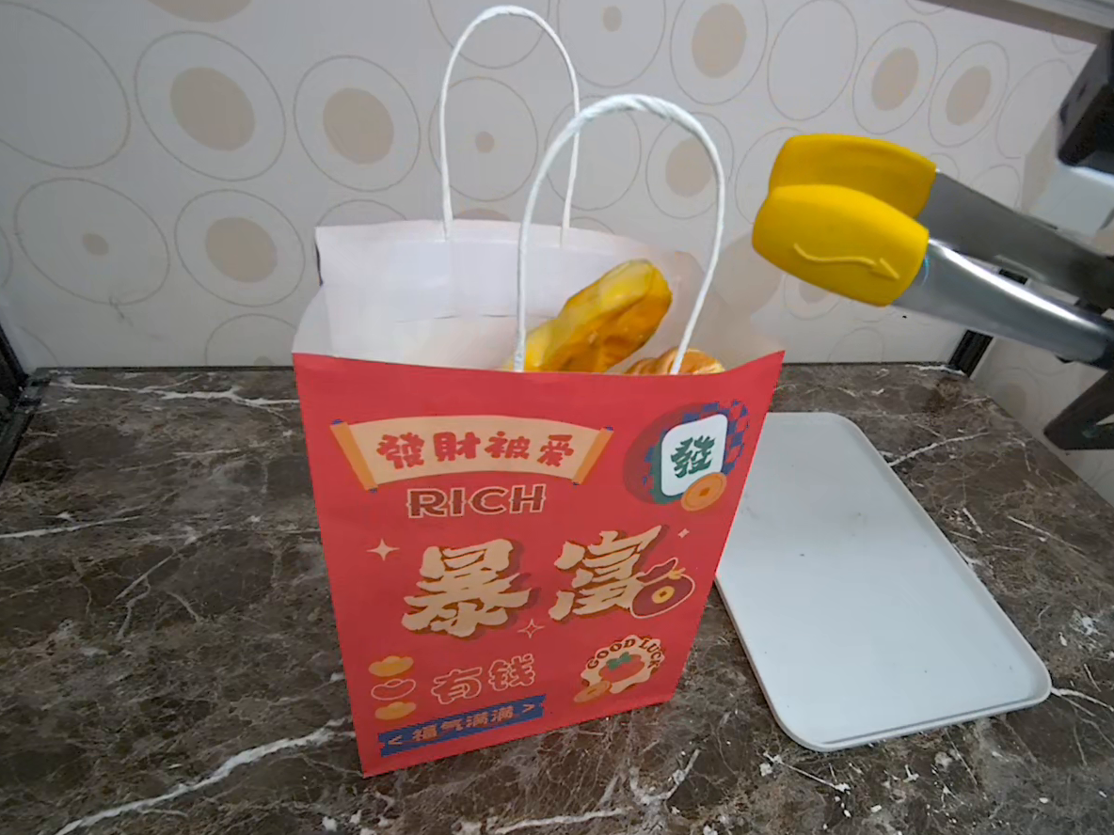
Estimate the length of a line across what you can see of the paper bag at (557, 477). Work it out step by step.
Real size ≈ 29.9 cm
Edges: (510, 223), (601, 715)
Size in the image = √((601 - 510)² + (715 - 223)²) = 500 px
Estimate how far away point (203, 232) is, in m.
0.578
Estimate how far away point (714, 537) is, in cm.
37.5
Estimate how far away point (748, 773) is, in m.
0.438
